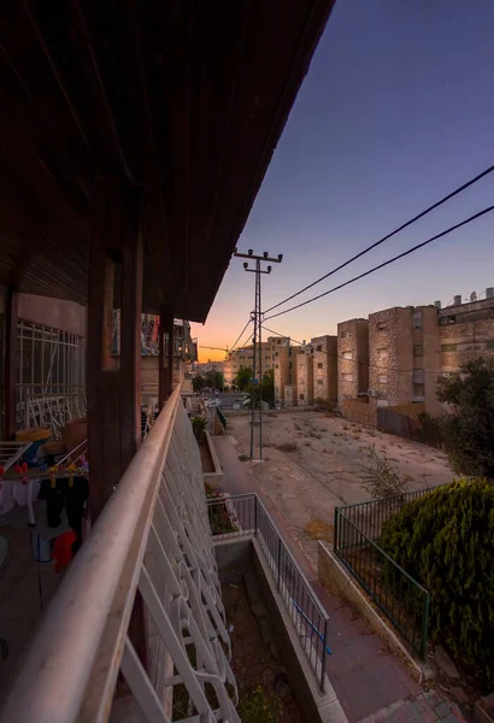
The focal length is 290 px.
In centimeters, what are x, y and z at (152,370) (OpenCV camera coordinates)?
(-349, 33, 1080)

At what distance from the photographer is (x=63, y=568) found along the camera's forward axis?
2.70 metres

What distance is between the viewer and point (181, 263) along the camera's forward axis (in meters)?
3.10

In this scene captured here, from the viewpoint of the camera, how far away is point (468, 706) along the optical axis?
3117mm

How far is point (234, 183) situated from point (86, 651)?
6.65 feet

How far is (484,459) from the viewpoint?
8578mm

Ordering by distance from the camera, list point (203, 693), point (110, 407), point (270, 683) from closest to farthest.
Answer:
point (203, 693)
point (110, 407)
point (270, 683)

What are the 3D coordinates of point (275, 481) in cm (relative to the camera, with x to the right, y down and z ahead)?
(97, 412, 1005)

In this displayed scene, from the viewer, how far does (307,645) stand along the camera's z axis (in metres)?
3.26

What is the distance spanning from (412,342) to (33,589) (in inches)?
1065

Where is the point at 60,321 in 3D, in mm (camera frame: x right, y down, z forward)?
(-4985, -1081, 7840)

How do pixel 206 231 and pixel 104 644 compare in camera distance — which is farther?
pixel 206 231

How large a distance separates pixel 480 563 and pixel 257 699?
2966 millimetres

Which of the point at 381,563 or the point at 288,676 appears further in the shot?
the point at 381,563

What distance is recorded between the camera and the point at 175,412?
2770 millimetres

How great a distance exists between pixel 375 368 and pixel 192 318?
23.3 meters

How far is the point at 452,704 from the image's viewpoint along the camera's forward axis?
3.13 m

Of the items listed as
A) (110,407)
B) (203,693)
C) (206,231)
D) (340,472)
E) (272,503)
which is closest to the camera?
(203,693)

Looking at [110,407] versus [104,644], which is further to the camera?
[110,407]

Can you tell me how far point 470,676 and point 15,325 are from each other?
26.5ft

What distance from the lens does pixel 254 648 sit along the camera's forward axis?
328 cm

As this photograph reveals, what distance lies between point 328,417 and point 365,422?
3.46 metres

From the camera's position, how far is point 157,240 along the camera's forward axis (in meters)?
2.57
